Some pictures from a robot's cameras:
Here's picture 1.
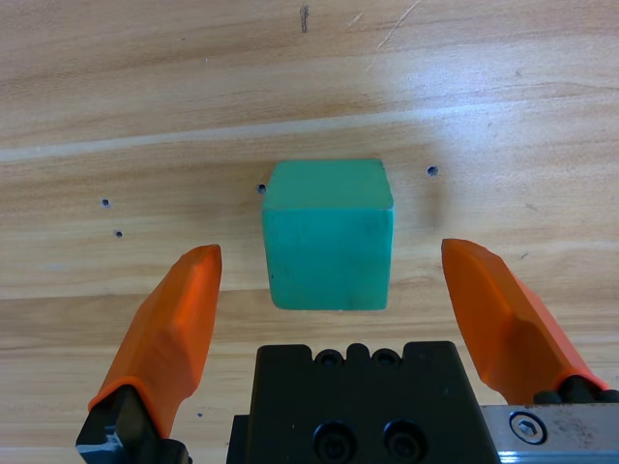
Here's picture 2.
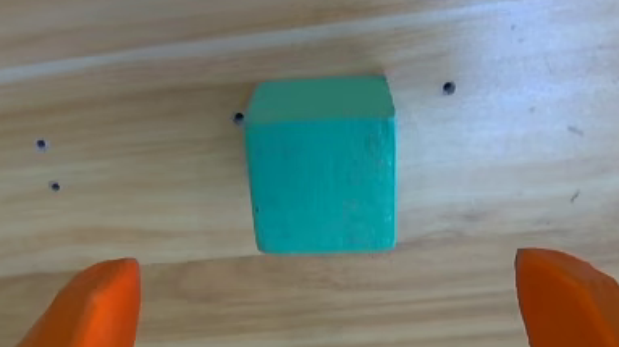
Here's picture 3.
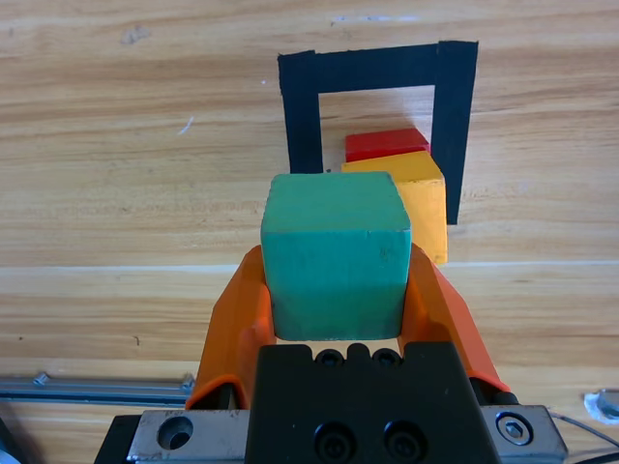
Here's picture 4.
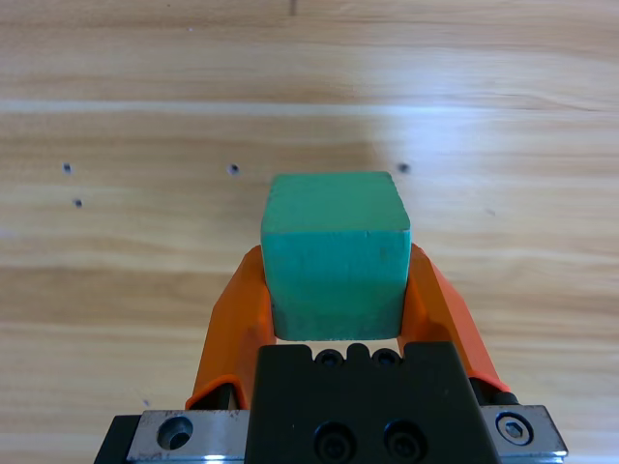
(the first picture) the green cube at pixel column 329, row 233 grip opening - 3.9 cm
